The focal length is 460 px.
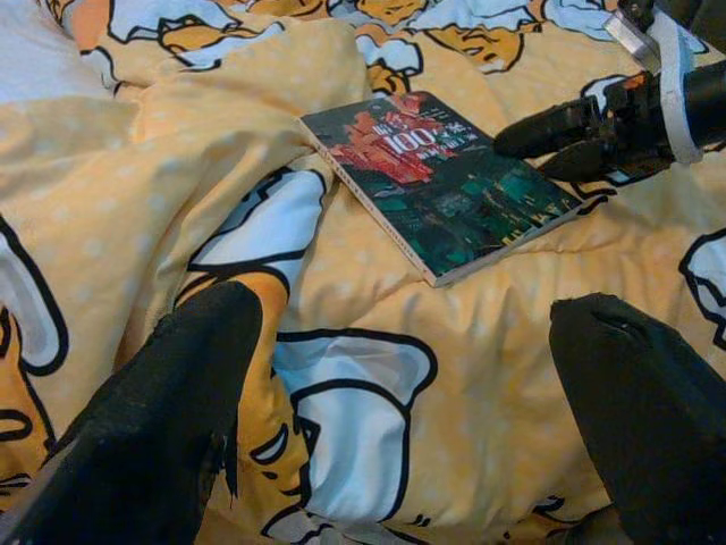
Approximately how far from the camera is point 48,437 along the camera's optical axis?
267 millimetres

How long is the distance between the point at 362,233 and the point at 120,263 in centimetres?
15.9

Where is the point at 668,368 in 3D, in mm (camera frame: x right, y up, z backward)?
(46, -14, -69)

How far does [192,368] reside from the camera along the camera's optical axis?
6.9 centimetres

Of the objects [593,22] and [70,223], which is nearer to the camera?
[70,223]

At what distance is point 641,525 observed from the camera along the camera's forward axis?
0.070 metres

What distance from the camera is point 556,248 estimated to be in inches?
13.23

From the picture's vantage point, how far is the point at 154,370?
0.066 metres

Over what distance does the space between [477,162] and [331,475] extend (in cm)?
27.0

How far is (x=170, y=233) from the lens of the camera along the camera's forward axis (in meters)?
0.287

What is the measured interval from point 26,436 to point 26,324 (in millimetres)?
67

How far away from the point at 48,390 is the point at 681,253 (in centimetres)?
42.1

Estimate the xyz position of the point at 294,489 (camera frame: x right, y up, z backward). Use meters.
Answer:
(-0.042, -0.126, -0.269)

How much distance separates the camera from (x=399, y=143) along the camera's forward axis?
40.4 centimetres

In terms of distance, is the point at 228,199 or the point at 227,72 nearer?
the point at 228,199

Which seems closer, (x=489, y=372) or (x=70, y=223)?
(x=70, y=223)

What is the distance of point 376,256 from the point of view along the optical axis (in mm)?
323

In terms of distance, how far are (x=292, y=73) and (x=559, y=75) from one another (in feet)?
0.969

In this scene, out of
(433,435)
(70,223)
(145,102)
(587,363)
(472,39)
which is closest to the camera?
(587,363)

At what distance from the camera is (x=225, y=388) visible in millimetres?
82

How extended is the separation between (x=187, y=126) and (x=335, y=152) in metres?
0.114

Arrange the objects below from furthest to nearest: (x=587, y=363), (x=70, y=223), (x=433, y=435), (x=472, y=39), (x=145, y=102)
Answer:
(x=472, y=39)
(x=145, y=102)
(x=433, y=435)
(x=70, y=223)
(x=587, y=363)

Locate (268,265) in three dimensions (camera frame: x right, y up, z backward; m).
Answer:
(-0.062, 0.005, -0.291)
